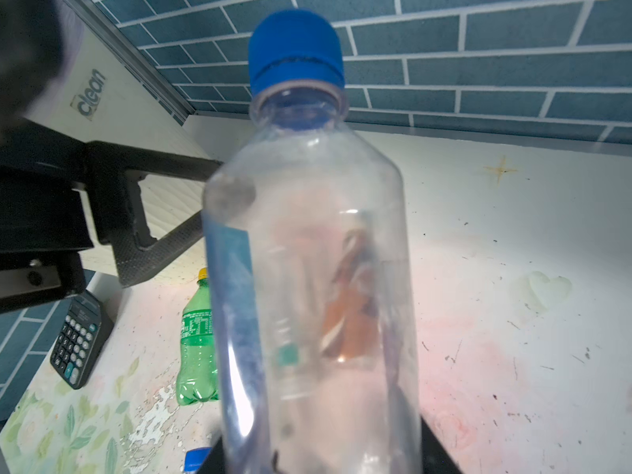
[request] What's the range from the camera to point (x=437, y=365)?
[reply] approximately 26.6 cm
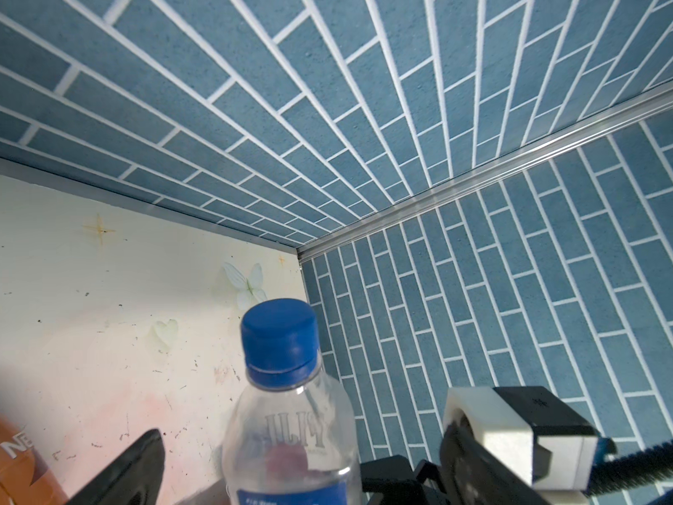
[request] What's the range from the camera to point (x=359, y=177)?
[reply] approximately 52.2 cm
